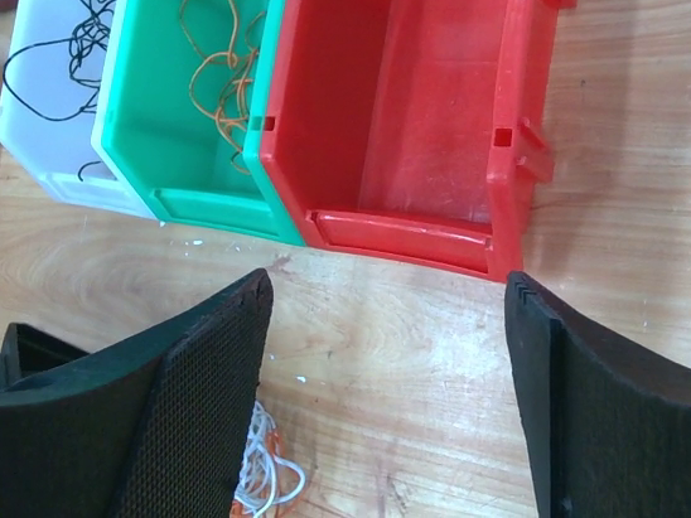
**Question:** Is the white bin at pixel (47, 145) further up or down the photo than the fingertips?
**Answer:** Up.

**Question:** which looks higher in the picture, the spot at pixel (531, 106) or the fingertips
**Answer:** The spot at pixel (531, 106).

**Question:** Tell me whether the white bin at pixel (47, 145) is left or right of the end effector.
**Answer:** Left.

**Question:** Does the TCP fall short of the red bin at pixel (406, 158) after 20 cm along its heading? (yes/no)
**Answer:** No.

